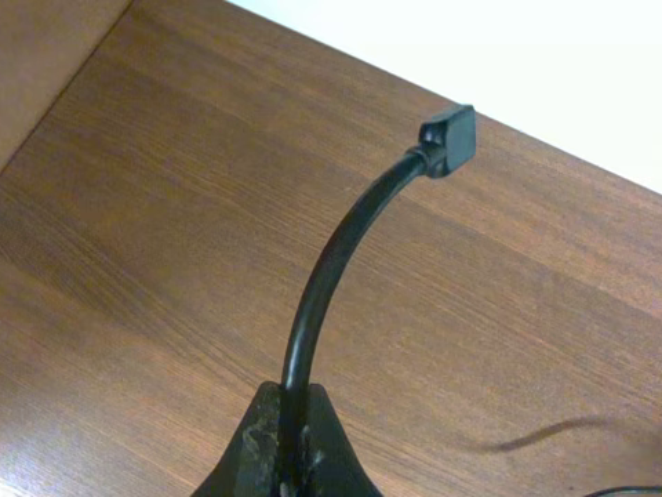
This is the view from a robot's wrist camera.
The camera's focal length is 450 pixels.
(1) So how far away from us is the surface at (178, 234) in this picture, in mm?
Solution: I'd estimate 498 millimeters.
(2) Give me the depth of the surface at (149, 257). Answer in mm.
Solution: 488 millimeters, roughly.
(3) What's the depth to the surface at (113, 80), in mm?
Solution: The camera is 546 millimeters from the surface at (113, 80).
